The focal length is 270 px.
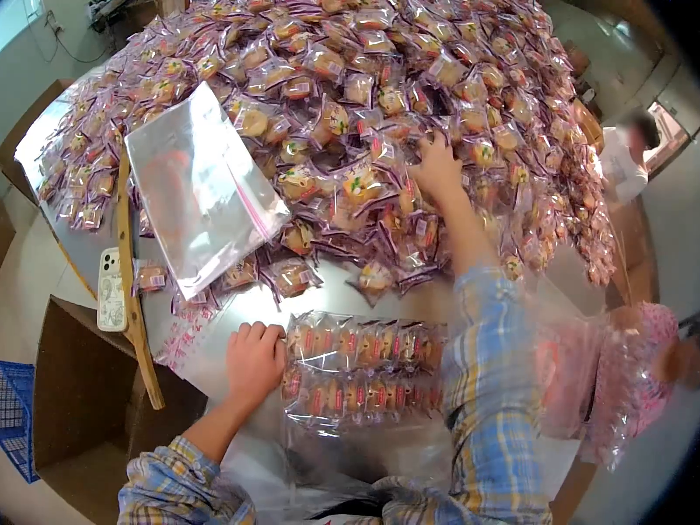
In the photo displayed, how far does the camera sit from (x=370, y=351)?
1.358 ft

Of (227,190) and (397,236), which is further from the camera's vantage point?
(397,236)

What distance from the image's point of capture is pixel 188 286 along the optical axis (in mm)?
373

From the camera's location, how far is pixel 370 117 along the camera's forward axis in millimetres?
425

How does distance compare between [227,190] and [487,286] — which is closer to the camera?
[487,286]

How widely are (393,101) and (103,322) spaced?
2.270 feet

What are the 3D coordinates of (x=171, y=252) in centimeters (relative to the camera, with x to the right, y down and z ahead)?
(-29.7, -1.7, 38.0)

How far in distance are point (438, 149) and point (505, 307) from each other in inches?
12.07

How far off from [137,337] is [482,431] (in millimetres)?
526

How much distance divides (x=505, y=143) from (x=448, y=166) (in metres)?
0.184

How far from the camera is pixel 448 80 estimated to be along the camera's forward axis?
404 millimetres

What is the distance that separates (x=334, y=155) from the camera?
0.539 meters

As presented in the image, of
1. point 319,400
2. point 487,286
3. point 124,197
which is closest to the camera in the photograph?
point 487,286

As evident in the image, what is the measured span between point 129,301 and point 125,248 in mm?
105

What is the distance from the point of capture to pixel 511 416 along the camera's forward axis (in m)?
0.193

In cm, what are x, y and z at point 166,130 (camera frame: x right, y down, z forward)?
(-36.5, -27.1, 40.4)

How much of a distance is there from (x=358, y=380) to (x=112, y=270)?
51.0cm

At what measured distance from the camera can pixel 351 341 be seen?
0.407m

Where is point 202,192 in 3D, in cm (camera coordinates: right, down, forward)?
(-23.7, -11.5, 38.0)

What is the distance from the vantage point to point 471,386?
0.764 ft

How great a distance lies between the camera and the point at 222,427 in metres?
0.276

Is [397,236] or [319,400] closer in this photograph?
[319,400]

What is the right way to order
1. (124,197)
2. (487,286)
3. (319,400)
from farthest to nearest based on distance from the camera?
(124,197), (319,400), (487,286)
